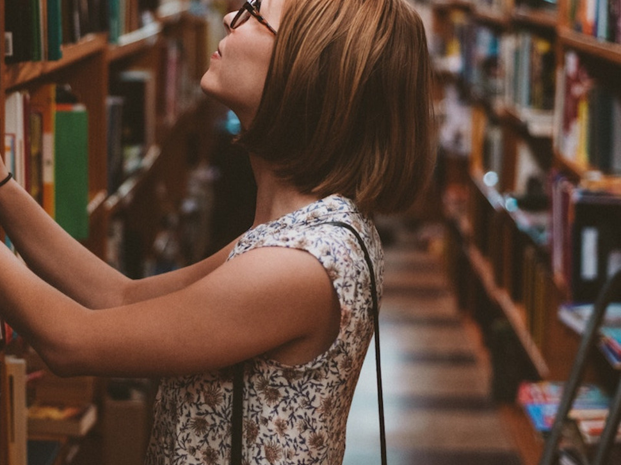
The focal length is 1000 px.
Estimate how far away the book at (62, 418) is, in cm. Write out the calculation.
Opposite edges: (28, 422), (96, 420)
Actual span ≈ 14.9 cm
Apparent span = √((96 - 28)² + (422 - 420)²) = 68 px
Distance = focal length × actual span / apparent span = 1000 × 14.9 / 68 = 219.1 cm
